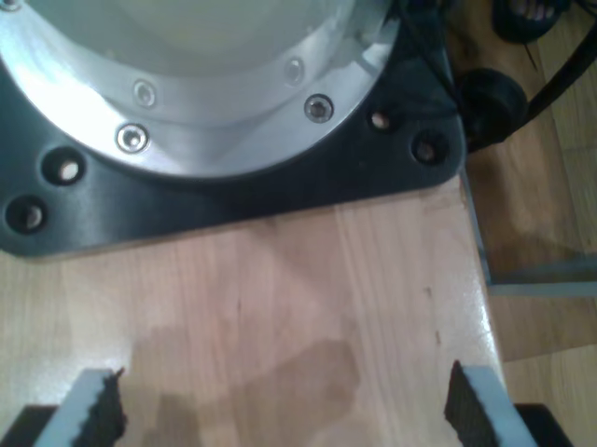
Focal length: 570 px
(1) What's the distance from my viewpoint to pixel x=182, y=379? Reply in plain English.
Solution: Pixel x=182, y=379 sits 17.3 centimetres from the camera.
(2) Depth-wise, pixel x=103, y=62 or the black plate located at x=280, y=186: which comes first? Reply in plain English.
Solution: In the depth comparison of pixel x=103, y=62 and the black plate located at x=280, y=186, the closer one is pixel x=103, y=62.
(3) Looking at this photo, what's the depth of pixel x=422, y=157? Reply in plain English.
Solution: Pixel x=422, y=157 lies at roughly 18.4 centimetres from the camera.
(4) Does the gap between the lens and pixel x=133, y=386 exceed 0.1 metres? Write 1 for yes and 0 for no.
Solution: 1
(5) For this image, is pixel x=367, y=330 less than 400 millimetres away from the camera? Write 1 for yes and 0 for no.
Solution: 1
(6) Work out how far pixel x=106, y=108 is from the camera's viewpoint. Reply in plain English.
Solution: Pixel x=106, y=108 lies at roughly 13.1 centimetres from the camera.
